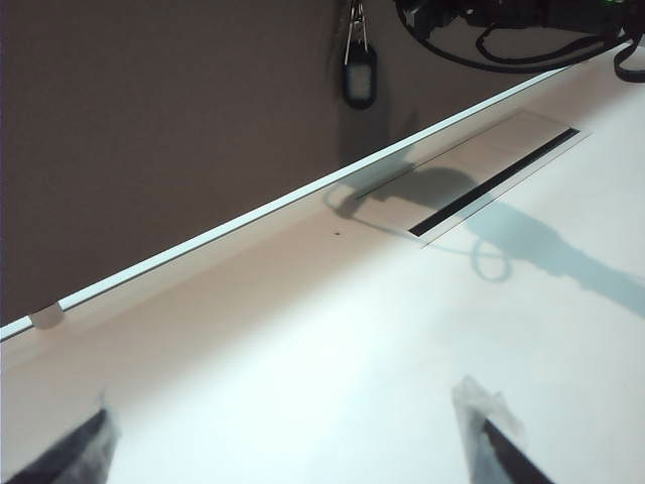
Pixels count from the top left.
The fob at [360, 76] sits 47.8 centimetres from the camera.
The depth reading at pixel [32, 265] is 34.5 centimetres.
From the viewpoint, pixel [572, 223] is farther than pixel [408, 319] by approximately 10.4 centimetres.
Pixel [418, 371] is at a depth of 35.1 centimetres.
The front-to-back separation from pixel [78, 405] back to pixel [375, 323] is 5.9 centimetres.
